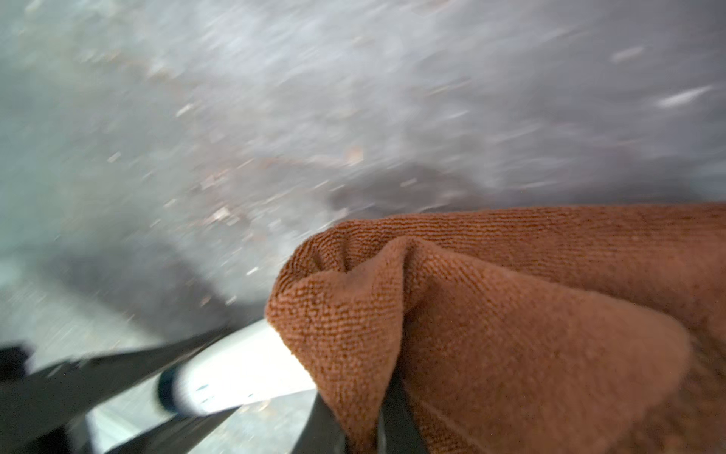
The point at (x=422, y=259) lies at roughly 8.7cm from the camera.
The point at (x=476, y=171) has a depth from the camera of 9.4cm.
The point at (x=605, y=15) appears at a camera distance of 7.5cm.
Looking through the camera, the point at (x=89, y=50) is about 12.7cm away.
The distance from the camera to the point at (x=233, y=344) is 12.3cm.
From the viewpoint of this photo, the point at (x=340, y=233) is 9.8cm away.
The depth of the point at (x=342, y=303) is 7.1cm.
